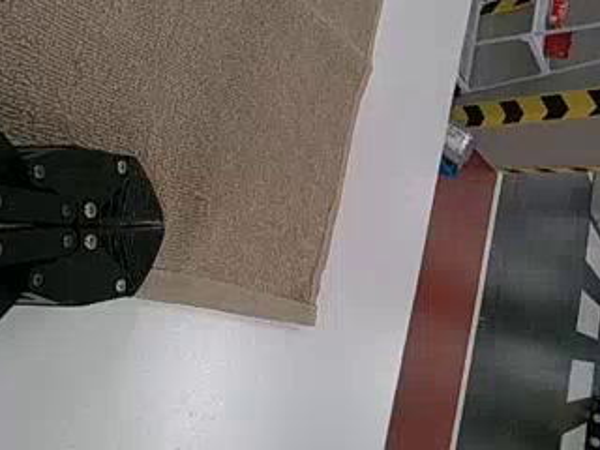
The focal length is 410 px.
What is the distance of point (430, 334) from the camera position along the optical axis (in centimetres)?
225.6

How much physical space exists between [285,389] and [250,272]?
9.4 centimetres

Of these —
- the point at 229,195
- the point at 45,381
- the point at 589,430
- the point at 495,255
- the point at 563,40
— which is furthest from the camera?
the point at 589,430

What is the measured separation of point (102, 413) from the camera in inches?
7.81

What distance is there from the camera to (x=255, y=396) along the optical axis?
0.268m

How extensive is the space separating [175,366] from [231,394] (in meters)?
0.048

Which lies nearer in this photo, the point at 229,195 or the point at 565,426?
the point at 229,195

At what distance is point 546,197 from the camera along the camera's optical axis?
152.02 inches

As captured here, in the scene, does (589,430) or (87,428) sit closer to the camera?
(87,428)

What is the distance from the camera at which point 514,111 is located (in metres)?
2.017

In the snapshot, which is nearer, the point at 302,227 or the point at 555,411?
the point at 302,227

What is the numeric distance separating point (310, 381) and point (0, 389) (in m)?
0.198

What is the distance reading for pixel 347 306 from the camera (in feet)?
1.093

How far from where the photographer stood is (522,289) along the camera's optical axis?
349.9 cm

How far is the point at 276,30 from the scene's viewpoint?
10.20 inches

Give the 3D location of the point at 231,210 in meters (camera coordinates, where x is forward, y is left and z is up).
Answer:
(0.244, 0.041, 0.008)

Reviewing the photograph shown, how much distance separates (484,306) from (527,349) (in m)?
1.358

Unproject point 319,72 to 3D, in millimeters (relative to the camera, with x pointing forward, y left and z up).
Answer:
(290, -14, 109)

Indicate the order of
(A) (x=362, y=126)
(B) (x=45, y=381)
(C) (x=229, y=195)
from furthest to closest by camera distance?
1. (A) (x=362, y=126)
2. (C) (x=229, y=195)
3. (B) (x=45, y=381)

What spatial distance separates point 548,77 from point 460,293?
129.4cm

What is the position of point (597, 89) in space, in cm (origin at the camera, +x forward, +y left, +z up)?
(176.5, -129.9, 59.5)

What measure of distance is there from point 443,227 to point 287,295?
2.155 meters

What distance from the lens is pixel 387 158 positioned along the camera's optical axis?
36.2 centimetres
